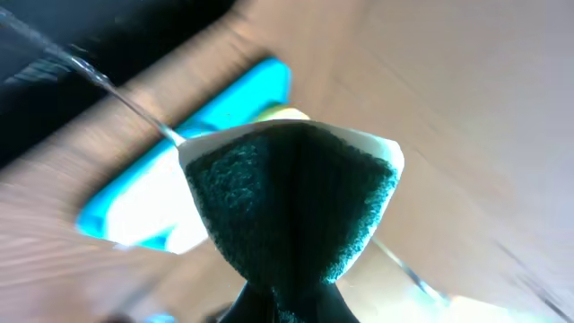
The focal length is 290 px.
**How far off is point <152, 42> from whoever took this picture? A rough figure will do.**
~22 cm

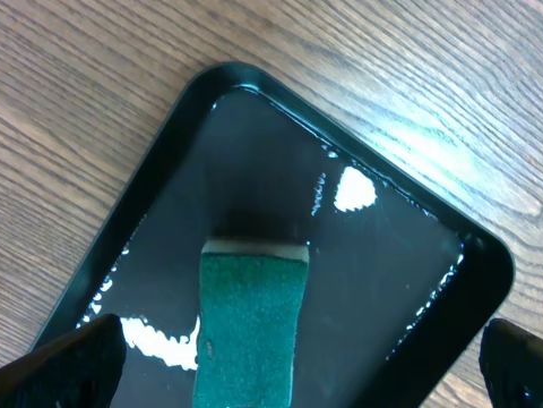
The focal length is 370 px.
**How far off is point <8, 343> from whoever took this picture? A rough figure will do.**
~23 cm

